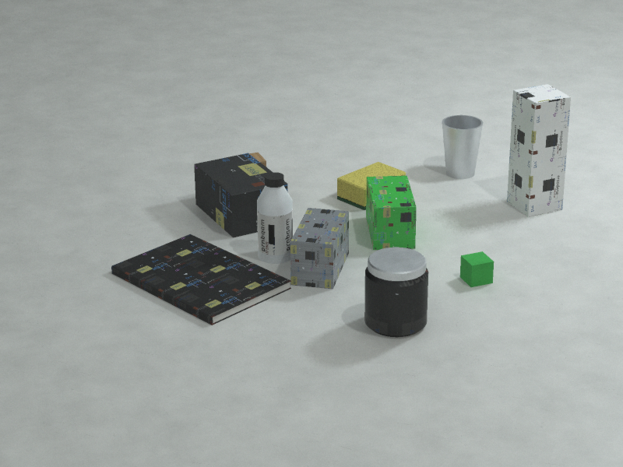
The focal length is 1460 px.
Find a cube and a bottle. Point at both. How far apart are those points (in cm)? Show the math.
Cube: pixel (476, 269), depth ≈ 218.2 cm
Bottle: pixel (274, 220), depth ≈ 223.5 cm
Difference in the image plane ≈ 31.4 cm
Depth difference = 223.5 - 218.2 = 5.3 cm
Distance = √(difference in the image plane² + depth difference²) = √(31.4² + 5.3²) = 31.8 cm
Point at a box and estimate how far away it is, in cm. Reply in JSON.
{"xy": [231, 191], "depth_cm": 233.2}
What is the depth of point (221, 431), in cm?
184.3
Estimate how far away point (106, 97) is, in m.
2.947
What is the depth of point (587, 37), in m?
3.280
